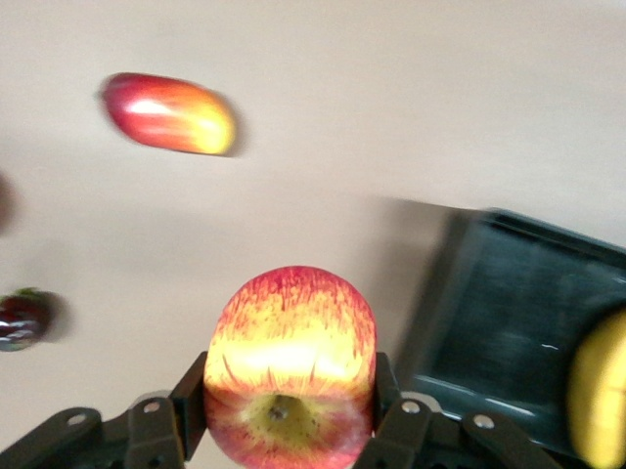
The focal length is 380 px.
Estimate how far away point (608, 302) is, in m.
0.39
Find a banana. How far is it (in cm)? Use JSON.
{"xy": [597, 386], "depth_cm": 36.5}
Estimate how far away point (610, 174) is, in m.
0.36
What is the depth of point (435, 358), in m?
0.41
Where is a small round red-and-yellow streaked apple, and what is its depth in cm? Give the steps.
Position in the image: (290, 368)
Edge pixels: (205, 367), (375, 367)
Size in pixels = 375 - 205 = 170 px
Physical size ≈ 5.7 cm
Distance = focal length · physical size / size in pixels = 380 · 5.7 / 170 = 12.7 cm
